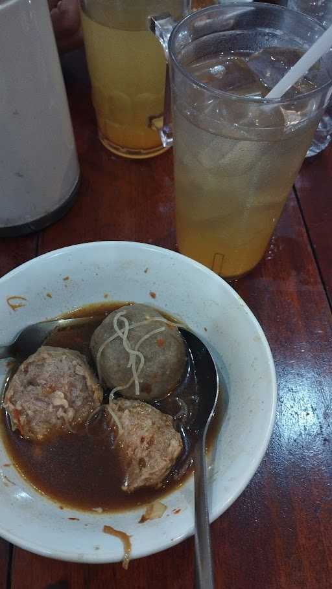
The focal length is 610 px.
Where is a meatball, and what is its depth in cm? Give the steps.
Pixel: (51, 392)
Edge pixels: (12, 423), (87, 365)
Apparent span = sqrt((87 - 12)^2 + (423 - 365)^2) = 95 px
Actual span ≈ 5.3 cm
Distance = focal length * actual span / apparent span = 610 * 5.3 / 95 = 34.0 cm
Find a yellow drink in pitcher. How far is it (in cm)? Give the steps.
Pixel: (125, 86)
Edge pixels: (111, 20), (139, 157)
Apparent span = sqrt((139 - 111)^2 + (157 - 20)^2) = 140 px
Actual span ≈ 10.1 cm
Distance = focal length * actual span / apparent span = 610 * 10.1 / 140 = 44.0 cm
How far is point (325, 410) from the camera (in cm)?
36.8
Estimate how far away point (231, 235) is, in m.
0.388
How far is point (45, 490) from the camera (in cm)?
32.3
